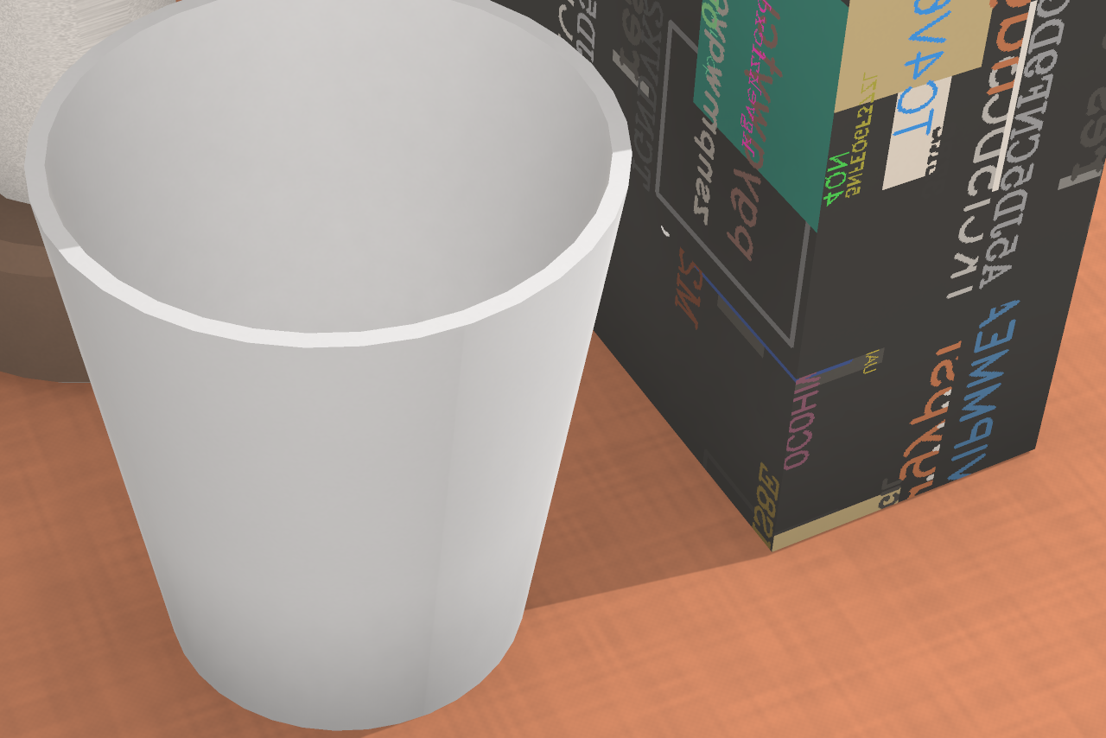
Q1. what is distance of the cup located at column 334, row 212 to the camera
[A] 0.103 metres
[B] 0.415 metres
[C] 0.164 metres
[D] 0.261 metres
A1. [B] 0.415 metres

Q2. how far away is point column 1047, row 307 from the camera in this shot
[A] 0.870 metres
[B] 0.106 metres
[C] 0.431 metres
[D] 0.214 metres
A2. [C] 0.431 metres

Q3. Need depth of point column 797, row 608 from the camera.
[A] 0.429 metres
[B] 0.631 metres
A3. [A] 0.429 metres

